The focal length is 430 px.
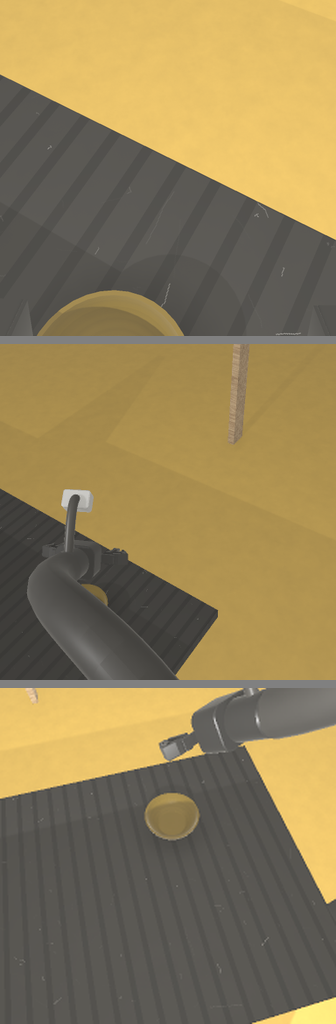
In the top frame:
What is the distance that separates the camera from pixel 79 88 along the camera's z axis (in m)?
1.210

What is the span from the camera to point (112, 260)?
317 millimetres

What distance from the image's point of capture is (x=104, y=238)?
0.325 metres

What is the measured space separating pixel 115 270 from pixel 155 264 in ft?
0.095

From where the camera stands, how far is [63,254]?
32.1cm

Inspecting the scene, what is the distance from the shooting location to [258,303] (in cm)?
29.9

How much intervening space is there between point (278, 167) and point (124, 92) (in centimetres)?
46.6

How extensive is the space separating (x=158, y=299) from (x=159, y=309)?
36mm

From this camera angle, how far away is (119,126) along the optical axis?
45.31 inches

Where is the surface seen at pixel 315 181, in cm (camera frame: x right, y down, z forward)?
(36.5, 3.3, 105.7)

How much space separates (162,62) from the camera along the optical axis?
4.067 feet

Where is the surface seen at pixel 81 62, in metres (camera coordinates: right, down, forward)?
(-0.249, -0.303, 1.250)

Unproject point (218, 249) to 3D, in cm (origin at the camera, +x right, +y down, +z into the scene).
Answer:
(3.8, 6.0, 31.7)

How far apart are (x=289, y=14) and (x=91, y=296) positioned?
1242mm

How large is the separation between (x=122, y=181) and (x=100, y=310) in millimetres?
103

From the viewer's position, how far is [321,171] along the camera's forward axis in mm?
1068

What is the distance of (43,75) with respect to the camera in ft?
4.054

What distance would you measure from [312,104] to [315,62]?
146 millimetres
